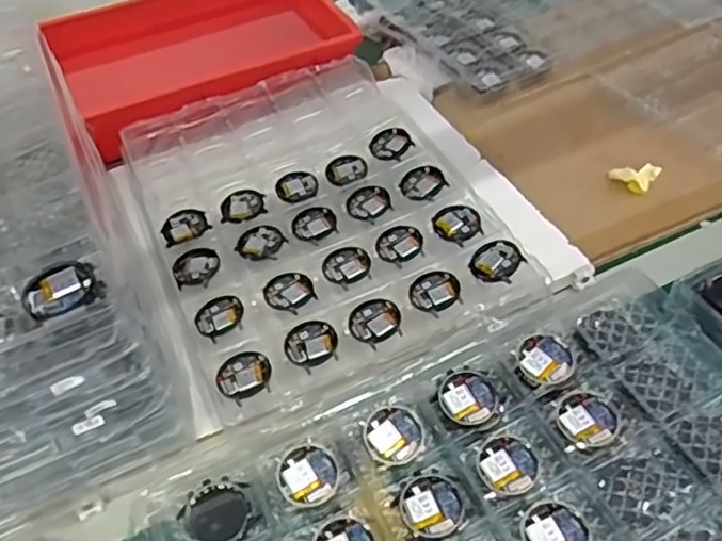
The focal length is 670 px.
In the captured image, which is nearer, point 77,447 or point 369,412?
point 77,447

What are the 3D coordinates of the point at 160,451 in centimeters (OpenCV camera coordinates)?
(-15.3, 13.8, 51.3)

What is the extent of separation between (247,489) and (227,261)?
0.772ft

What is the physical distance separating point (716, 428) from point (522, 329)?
0.159 meters

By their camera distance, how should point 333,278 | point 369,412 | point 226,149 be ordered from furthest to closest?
point 226,149 → point 333,278 → point 369,412

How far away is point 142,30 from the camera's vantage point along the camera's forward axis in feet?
3.774

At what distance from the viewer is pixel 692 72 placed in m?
0.831

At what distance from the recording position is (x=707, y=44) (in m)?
0.880

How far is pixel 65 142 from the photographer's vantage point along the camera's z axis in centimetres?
52.8

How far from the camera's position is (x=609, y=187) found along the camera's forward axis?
73.8 centimetres

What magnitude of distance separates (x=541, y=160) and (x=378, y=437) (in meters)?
0.426

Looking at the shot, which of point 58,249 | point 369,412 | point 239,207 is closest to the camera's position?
point 58,249

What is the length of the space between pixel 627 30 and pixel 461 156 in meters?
0.348

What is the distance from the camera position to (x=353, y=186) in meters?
0.699

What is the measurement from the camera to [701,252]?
668 millimetres

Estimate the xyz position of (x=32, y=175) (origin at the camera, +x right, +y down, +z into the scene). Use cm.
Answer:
(-25.7, -7.5, 52.6)

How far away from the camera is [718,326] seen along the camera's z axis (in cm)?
54.7

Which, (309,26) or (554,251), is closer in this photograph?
(554,251)

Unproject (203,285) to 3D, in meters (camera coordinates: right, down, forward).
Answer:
(-0.146, 0.014, 0.621)

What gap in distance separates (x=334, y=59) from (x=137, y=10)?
18.70 inches

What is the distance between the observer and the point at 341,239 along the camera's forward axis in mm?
650

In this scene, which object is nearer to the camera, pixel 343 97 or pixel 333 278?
pixel 333 278

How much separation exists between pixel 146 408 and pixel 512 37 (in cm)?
70.0
